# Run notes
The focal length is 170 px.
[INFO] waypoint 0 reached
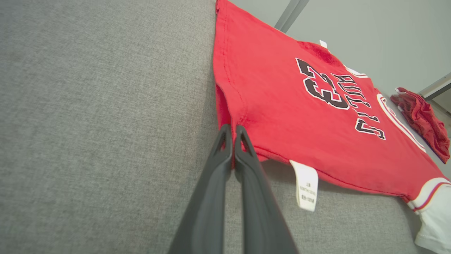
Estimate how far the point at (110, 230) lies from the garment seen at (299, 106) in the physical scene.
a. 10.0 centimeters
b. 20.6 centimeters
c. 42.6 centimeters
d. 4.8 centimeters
b
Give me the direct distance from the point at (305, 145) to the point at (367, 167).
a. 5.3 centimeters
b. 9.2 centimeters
b
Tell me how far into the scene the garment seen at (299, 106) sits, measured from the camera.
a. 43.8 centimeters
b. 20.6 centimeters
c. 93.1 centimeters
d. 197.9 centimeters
b
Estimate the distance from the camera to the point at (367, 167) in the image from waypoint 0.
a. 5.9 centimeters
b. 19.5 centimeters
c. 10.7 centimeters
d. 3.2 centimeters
b
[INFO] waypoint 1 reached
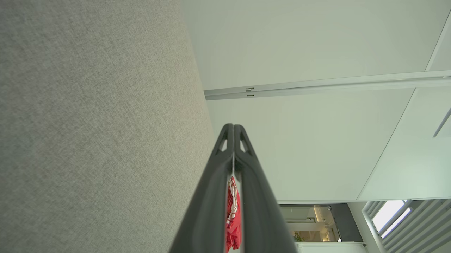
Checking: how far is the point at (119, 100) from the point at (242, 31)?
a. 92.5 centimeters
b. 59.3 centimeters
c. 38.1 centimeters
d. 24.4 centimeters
b
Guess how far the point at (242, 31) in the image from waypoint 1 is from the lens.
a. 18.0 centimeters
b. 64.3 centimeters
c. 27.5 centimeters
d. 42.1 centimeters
b
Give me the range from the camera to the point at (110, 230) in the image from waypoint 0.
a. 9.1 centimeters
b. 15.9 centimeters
a
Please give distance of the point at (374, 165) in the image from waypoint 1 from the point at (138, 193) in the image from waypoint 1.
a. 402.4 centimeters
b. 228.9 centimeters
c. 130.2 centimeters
c
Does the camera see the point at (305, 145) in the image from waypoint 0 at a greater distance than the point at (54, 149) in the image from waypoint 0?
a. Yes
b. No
a
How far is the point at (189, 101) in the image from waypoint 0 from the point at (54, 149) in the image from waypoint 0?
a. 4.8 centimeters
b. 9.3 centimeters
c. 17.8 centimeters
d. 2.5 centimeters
b
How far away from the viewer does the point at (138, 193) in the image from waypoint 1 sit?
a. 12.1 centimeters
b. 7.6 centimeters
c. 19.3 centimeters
c
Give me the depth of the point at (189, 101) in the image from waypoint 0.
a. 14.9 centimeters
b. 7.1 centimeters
a
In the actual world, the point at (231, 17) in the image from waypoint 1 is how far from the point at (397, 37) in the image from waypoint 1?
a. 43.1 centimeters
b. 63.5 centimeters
b
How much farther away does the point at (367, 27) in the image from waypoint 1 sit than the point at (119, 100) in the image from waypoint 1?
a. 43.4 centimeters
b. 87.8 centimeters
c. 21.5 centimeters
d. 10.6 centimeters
a
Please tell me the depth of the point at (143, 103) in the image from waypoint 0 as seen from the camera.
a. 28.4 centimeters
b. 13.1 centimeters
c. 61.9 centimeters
b
